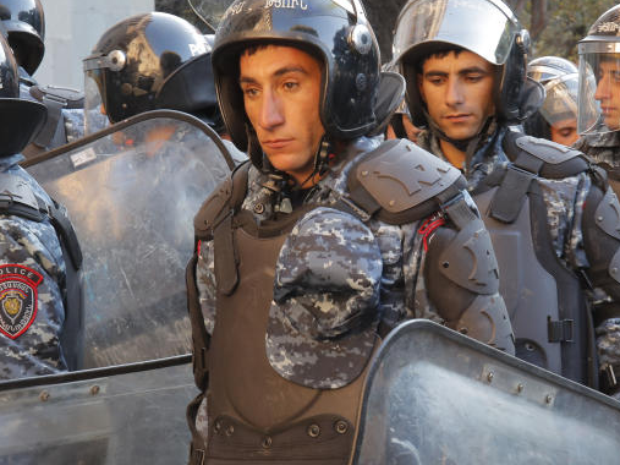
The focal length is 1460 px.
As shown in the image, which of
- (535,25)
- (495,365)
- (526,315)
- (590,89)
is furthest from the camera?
(535,25)

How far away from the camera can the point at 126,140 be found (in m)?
4.08

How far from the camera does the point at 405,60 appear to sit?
3.99 metres

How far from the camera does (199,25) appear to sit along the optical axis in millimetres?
20877

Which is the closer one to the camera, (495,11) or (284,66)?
(284,66)

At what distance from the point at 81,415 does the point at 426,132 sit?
146cm

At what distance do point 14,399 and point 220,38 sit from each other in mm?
836

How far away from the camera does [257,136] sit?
2997 mm

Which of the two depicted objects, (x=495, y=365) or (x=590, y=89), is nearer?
(x=495, y=365)

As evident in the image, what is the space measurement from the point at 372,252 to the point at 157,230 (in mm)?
1493

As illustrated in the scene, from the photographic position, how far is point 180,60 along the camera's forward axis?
5.10 meters

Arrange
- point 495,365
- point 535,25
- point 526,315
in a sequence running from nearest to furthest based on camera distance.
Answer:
point 495,365
point 526,315
point 535,25

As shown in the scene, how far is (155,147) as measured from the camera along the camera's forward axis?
4102 mm

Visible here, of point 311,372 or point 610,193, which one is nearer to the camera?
point 311,372

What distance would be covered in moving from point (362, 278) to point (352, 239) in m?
0.09

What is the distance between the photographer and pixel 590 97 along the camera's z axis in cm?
482

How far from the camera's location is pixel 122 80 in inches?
203

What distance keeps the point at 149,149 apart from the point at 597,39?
5.41 feet

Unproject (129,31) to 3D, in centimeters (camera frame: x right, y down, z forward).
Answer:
(-64, -71, 522)

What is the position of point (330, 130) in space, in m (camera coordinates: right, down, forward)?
(0.04, -0.20, 2.87)

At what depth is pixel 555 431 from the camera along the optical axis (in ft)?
8.73

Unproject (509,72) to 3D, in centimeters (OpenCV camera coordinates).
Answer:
(53, -43, 390)

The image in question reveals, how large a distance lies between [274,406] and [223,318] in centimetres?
25
